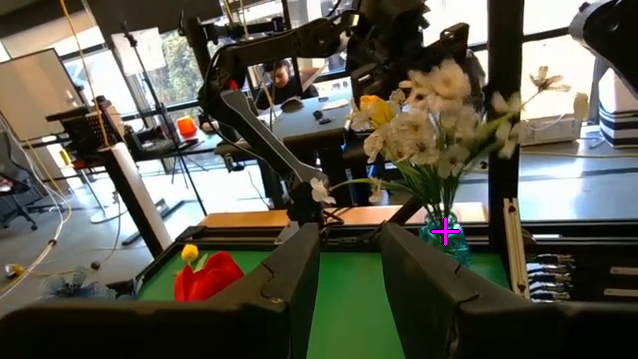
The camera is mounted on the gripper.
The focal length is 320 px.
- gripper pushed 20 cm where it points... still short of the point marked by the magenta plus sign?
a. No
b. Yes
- b
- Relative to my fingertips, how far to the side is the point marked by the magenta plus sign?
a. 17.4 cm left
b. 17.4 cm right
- b
